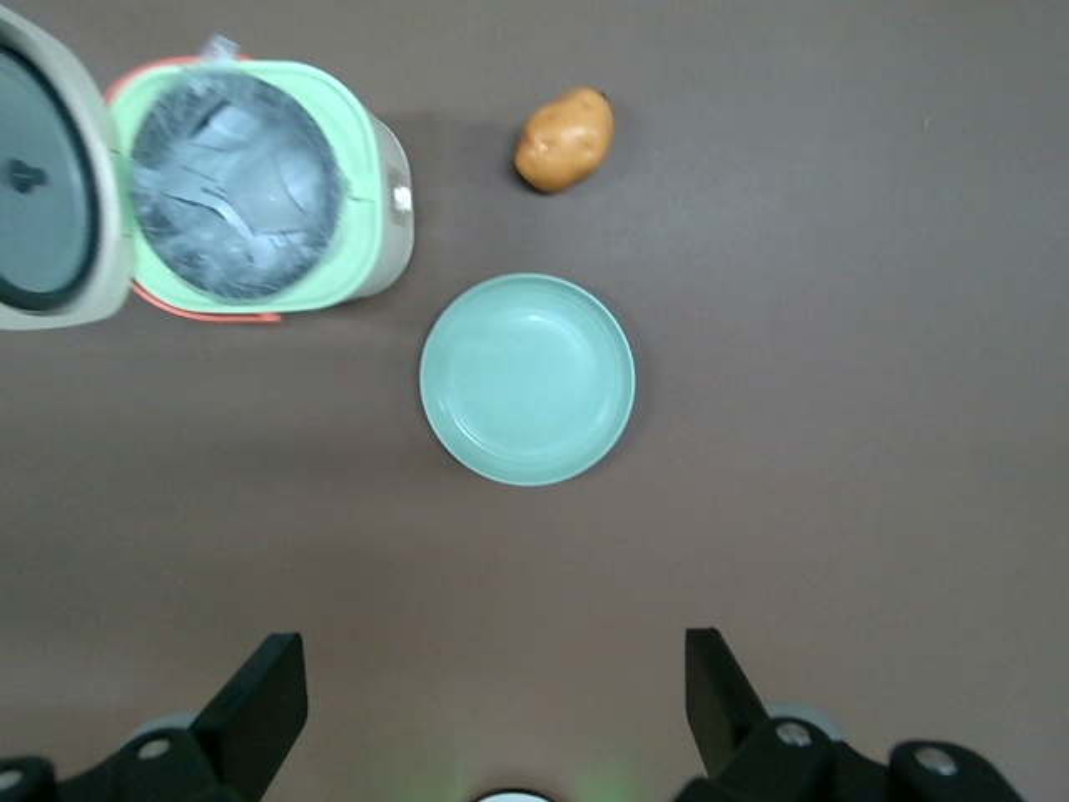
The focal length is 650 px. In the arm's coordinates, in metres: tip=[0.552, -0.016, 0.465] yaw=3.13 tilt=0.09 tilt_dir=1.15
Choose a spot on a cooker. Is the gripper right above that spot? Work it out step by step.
Cooker: at (253, 186)
Spot straight below the gripper: (551, 355)
Gap right in the image: about -0.183 m
Gap up in the image: about 0.137 m
Image right, in the arm's axes = (cos(yaw), sin(yaw)) = (cos(3.13), sin(3.13)) = (-1.000, 0.012)
Image up, in the arm's axes = (-sin(yaw), cos(yaw)) = (-0.012, -1.000)
Move = gap right * image right + gap up * image up = -0.183 * (-1.000, 0.012) + 0.137 * (-0.012, -1.000) = (0.181, -0.139) m
New position = tip + move = (0.552, -0.016) + (0.181, -0.139) = (0.733, -0.155) m
Distance to move = sqrt(0.181^2 + (-0.139)^2) = 0.228 m
Lined up (within 0.02 m)? 0.228 >= 0.02, so no
